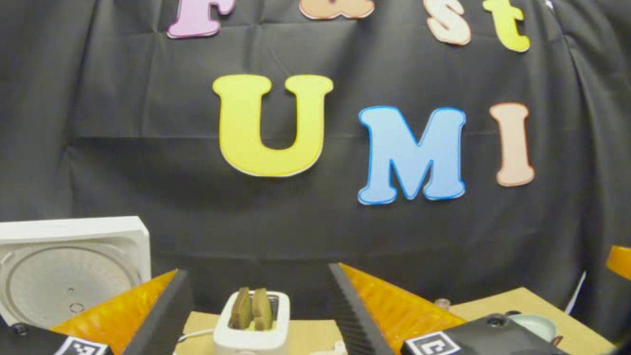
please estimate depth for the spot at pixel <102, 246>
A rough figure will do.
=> 31cm
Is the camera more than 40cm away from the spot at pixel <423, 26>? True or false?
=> true
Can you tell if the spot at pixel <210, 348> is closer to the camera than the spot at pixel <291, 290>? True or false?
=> true
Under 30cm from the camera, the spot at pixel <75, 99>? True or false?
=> false
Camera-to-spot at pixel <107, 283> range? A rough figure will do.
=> 34cm
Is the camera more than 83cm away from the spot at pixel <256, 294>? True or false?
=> false
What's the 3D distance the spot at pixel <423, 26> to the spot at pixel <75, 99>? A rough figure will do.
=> 123cm
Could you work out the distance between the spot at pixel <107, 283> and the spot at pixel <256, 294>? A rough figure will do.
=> 30cm
